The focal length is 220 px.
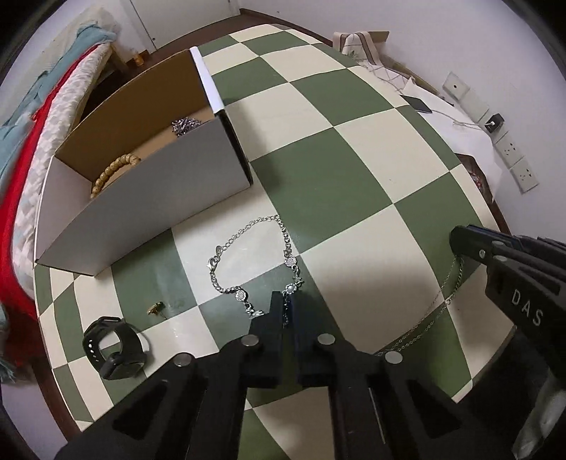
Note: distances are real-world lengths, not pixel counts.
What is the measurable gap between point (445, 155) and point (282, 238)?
165mm

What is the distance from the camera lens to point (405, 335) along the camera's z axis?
0.115 meters

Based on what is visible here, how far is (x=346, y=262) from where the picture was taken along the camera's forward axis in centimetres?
13.0

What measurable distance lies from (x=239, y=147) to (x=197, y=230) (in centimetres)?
6.7

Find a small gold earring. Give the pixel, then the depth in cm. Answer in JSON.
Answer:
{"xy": [155, 308], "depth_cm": 12.7}

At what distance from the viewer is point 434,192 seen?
13.7cm

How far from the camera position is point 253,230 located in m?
0.140

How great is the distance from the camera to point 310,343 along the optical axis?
79mm

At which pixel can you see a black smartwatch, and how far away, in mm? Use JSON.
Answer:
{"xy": [113, 347], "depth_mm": 125}

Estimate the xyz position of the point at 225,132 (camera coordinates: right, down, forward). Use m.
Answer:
(-0.029, -0.052, 0.093)

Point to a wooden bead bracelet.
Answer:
(113,170)

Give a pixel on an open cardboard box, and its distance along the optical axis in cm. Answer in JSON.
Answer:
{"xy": [149, 184], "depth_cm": 9.7}

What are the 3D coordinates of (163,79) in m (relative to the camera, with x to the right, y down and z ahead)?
(-0.105, -0.138, 0.126)

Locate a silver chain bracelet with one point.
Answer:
[248,255]

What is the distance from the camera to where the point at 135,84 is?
114 millimetres

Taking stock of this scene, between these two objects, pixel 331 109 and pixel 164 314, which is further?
pixel 331 109

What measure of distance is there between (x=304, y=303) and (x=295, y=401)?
0.067 metres

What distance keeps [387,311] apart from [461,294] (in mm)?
65

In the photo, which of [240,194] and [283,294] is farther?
[240,194]

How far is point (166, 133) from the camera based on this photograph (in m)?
0.171

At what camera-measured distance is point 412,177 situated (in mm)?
141
